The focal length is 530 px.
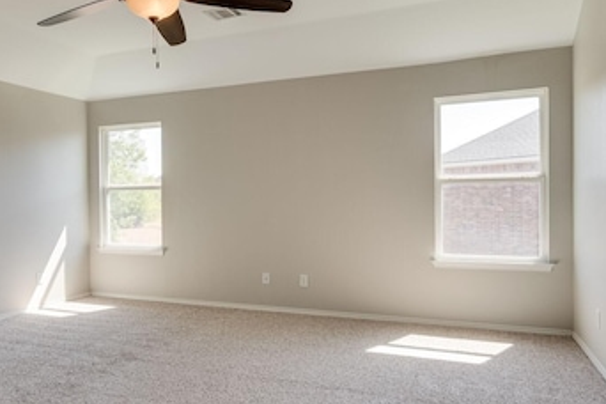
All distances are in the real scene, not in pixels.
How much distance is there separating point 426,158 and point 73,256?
4.06 meters

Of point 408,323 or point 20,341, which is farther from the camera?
point 408,323

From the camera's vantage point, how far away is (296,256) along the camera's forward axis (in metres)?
5.51

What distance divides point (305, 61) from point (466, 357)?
9.79ft

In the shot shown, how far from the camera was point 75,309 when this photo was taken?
17.8 ft

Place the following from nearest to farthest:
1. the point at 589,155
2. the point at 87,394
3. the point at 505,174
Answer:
the point at 87,394, the point at 589,155, the point at 505,174

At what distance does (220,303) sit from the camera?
18.9 ft

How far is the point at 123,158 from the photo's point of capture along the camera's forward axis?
20.3 feet

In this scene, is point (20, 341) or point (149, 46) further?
point (149, 46)

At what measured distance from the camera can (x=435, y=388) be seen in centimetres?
347

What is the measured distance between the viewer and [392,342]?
4.49 meters

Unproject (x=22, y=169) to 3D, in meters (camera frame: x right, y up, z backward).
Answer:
(-2.96, 0.35, -5.16)

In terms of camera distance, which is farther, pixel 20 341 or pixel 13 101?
pixel 13 101

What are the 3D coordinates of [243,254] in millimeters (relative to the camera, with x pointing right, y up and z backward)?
(-667, -565, -5683)

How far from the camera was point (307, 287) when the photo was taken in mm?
5500

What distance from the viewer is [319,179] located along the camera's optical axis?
17.8 feet

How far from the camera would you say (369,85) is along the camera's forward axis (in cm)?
527

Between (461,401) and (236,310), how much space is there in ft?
9.24

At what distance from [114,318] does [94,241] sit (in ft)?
4.90

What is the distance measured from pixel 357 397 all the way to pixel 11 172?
402 centimetres

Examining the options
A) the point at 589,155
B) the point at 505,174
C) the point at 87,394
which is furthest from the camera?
the point at 505,174

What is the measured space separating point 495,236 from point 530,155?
2.53 feet

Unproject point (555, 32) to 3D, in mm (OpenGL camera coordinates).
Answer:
(1992, 1371, -4641)
